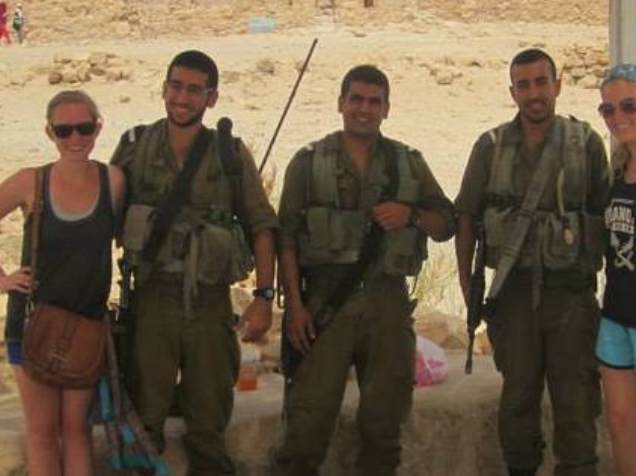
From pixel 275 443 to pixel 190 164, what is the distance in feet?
3.81

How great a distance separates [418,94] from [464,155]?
3523 millimetres

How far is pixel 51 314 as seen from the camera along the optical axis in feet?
11.3

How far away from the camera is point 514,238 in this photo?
3666mm

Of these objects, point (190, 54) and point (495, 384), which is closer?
point (190, 54)

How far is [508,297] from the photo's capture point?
381cm

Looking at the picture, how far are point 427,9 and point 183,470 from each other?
88.4 feet

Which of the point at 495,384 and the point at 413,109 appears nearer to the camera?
the point at 495,384

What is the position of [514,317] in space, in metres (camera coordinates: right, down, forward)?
(0.68, 0.27, 3.79)

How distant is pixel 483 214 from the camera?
12.6 feet

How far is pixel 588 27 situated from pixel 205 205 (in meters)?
25.0

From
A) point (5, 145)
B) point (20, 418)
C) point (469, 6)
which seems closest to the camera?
point (20, 418)

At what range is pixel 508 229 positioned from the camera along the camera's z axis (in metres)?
3.70

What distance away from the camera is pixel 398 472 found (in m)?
4.36

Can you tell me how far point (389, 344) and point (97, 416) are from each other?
983 millimetres

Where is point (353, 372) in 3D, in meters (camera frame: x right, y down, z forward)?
(0.17, 0.63, 5.22)

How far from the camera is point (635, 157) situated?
347cm

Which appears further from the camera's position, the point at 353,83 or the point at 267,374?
the point at 267,374

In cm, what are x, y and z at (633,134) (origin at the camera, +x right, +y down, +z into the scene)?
(99, -32, 342)

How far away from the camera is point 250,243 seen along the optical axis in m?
3.78

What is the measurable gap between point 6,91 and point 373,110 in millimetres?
14456

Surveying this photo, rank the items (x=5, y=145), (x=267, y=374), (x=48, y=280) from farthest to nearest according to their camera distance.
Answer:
(x=5, y=145) → (x=267, y=374) → (x=48, y=280)

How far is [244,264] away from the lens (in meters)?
3.67
